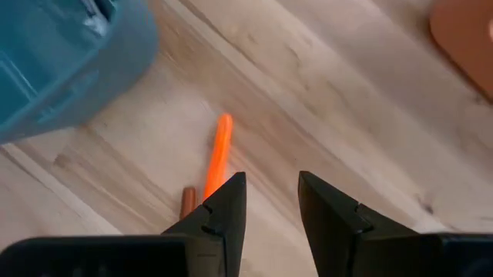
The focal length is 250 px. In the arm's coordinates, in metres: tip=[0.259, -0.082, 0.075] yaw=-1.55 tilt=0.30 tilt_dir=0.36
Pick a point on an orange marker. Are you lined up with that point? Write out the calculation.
Orange marker: at (217, 156)
Going straight down, the gripper lands at: (276, 153)
Error right in the picture ≈ -0.045 m
Error up in the picture ≈ -0.002 m
Picture right, in the arm's axes = (cos(yaw), sin(yaw)) = (cos(-1.55), sin(-1.55)) = (0.021, -1.000)
Picture up, in the arm's axes = (-sin(yaw), cos(yaw)) = (1.000, 0.021)
Move = error right · picture right + error up · picture up = -0.045 · (0.021, -1.000) + (-0.002) · (1.000, 0.021) = (-0.003, 0.045) m
Goal = tip + move = (0.259, -0.082) + (-0.003, 0.045) = (0.256, -0.037) m
Length of the move = √((-0.003)² + 0.045²) = 0.045 m
Lined up (within 0.02 m)? 0.045 ≥ 0.02, so no
